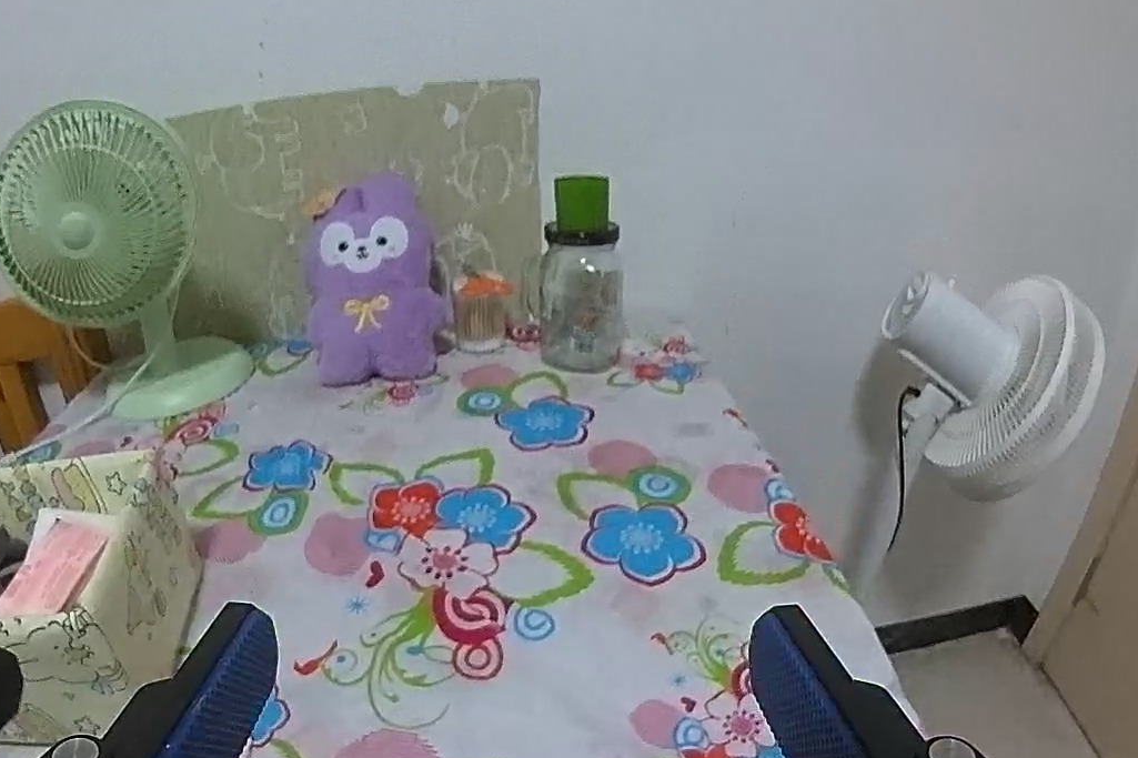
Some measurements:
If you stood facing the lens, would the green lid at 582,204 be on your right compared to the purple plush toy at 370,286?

no

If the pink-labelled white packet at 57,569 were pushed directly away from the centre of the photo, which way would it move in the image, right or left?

left

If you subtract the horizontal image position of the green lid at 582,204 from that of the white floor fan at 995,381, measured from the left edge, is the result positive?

yes

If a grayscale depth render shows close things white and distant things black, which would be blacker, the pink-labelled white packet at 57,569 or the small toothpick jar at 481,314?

the small toothpick jar

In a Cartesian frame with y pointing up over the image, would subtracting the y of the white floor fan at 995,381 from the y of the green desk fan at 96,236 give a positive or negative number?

positive

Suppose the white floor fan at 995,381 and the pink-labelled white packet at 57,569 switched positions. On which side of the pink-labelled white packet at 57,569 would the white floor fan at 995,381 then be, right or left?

left

